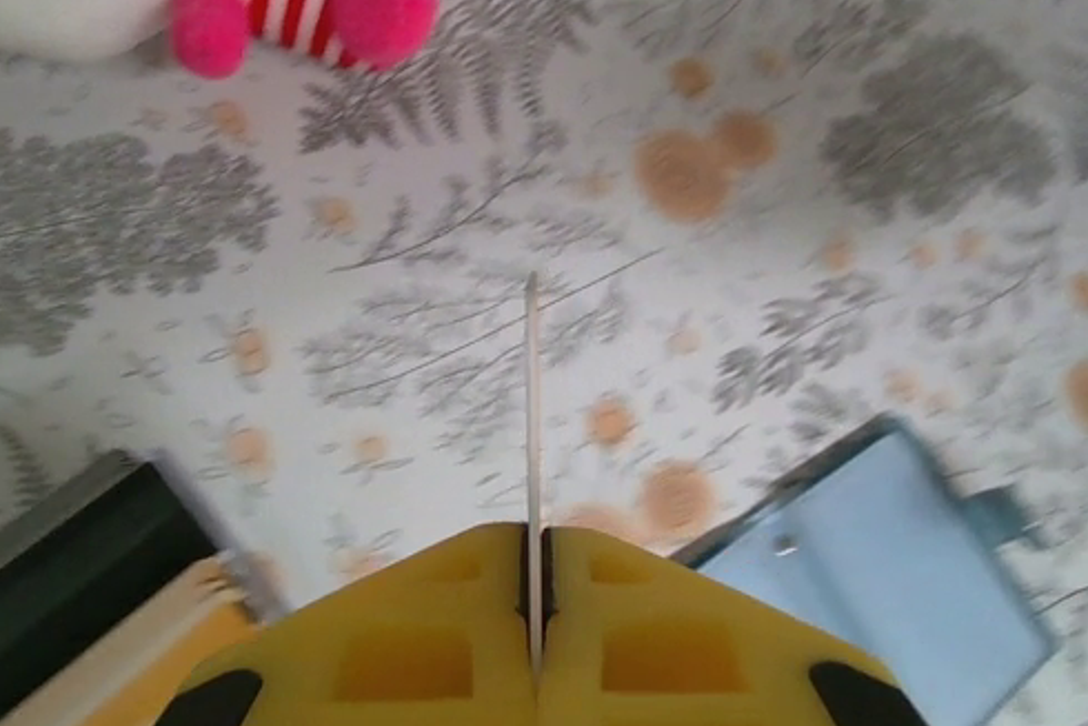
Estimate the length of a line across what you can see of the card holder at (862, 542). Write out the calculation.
Real span ≈ 11.8 cm
Edges: (780, 482), (1042, 661)
Apparent span = √((1042 − 780)² + (661 − 482)²) = 317 px
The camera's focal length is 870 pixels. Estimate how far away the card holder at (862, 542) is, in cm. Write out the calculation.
Distance = focal length × real span ÷ apparent span = 870 × 11.8 ÷ 317 = 32.4 cm
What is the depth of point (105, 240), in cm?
31.1
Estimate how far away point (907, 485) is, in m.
0.338
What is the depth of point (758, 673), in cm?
6.3
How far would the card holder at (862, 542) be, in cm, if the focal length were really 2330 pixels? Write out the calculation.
Distance = focal length × real span ÷ apparent span = 2330 × 11.8 ÷ 317 = 86.7 cm
